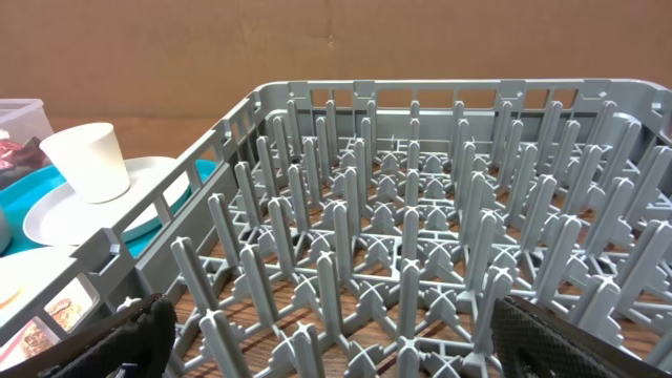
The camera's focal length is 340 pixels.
The off-center distance of the white cup at x=80, y=148 from the gripper centerline is 29.2 centimetres left.
The white cup at x=80, y=148 lies ahead of the gripper tips, along the gripper axis, by 29.7 centimetres.
